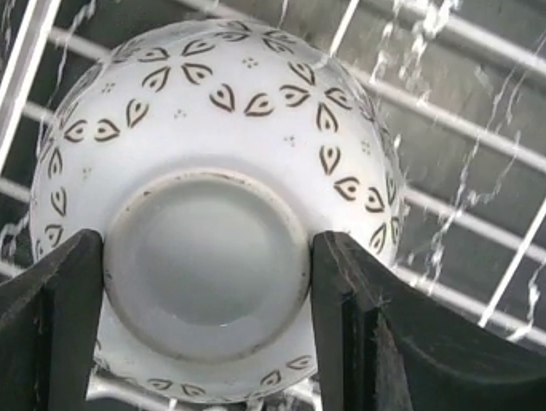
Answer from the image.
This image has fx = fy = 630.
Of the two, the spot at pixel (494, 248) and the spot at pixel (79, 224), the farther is the spot at pixel (494, 248).
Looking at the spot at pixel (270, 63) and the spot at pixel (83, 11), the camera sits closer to the spot at pixel (270, 63).
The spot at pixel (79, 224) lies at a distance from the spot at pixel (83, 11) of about 11.2 cm.
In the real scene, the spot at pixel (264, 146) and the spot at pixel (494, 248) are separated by 14.5 cm, point to point.
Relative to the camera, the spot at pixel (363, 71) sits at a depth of 23.8 cm.
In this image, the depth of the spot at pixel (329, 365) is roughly 13.6 cm.
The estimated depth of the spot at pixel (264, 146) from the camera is 14.9 cm.
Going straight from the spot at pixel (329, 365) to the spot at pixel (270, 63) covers 7.5 cm.
